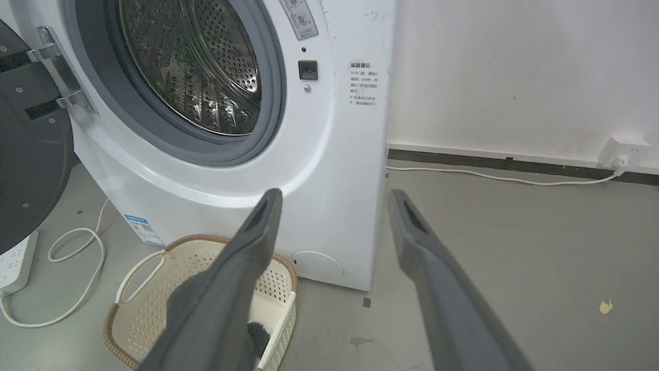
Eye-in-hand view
**Is point (368, 278) or point (396, 139) the nearer one? Reply in plain English.**
It's point (368, 278).

**Is point (46, 198) or point (416, 75) the nearer one? Reply in plain English.**
It's point (46, 198).

**Is point (434, 185) or point (490, 27) the nearer one? Reply in plain English.**
It's point (490, 27).

**Checking: how far is point (501, 37) from my camera right now, in metres? Reply in plain English.**
0.648 m from the camera.

**Give me the direct distance from point (46, 198) to point (501, 37). In metres, please. Reply in plain English.**
approx 1.034 m

